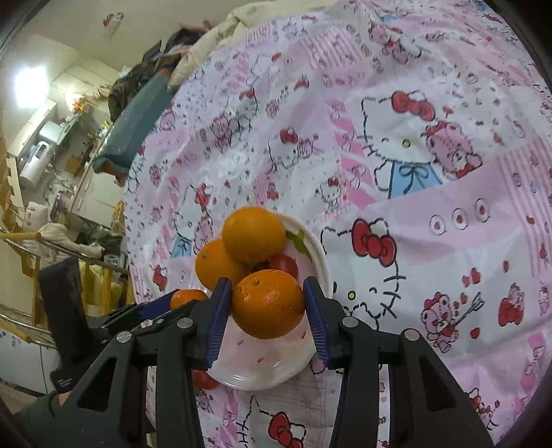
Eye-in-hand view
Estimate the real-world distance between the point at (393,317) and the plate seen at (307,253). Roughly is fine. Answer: 99 mm
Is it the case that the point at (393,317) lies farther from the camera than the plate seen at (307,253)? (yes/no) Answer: No
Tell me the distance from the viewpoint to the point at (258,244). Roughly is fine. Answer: 196 mm
